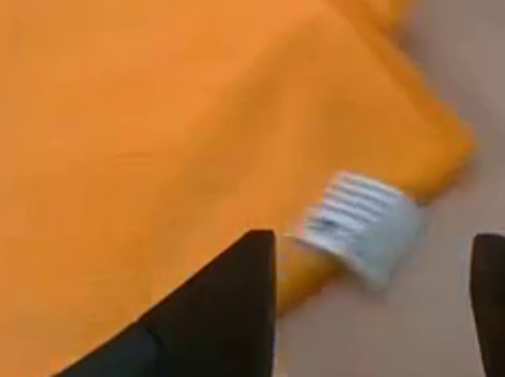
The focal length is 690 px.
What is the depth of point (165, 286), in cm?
16.8
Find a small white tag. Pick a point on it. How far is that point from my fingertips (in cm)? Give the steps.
Where the fingertips would meet: pixel (391, 263), depth ≈ 10.9 cm
Small white tag: pixel (361, 224), depth ≈ 16.4 cm
Forward = object depth - fingertip depth = 16.4 - 10.9 = 5.5 cm
Right of the fingertips ≈ -0.2 cm
Down from the fingertips ≈ 0.0 cm
Distance = √(forward² + right² + down²) = √(5.5² + (-0.2)² + 0.0²) = 5.5 cm
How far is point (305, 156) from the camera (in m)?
0.176
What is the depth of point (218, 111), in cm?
18.7
